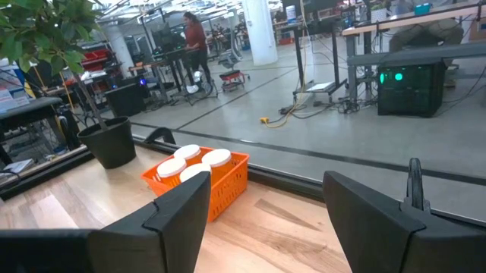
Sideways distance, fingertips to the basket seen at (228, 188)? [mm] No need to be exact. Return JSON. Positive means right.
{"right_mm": -32}
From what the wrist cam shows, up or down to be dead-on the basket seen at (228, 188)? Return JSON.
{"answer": "down"}
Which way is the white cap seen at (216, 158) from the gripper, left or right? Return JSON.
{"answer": "left"}
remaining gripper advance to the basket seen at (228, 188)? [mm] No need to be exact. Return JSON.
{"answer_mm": 211}
